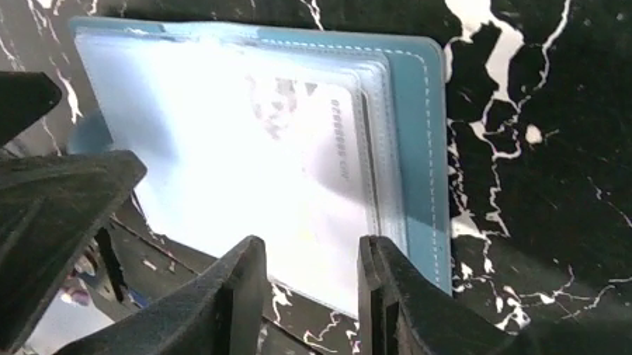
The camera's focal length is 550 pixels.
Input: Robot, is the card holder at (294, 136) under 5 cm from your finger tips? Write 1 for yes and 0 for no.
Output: 1
